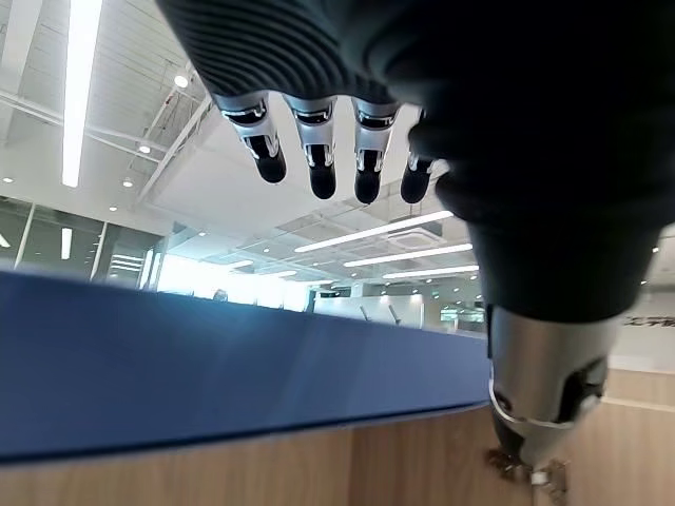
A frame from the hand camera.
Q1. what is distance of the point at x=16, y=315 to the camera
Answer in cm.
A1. Depth: 6.9 cm.

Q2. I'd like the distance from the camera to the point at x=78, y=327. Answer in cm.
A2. Somewhere near 7.5 cm.

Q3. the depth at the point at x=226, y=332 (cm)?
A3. 9.6 cm, roughly.

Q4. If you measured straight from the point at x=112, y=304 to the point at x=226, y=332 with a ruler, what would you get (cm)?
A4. 2.9 cm or so.

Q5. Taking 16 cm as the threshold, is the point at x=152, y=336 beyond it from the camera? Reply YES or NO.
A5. NO

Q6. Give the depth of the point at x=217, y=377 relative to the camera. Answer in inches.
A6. 3.7 in from the camera.

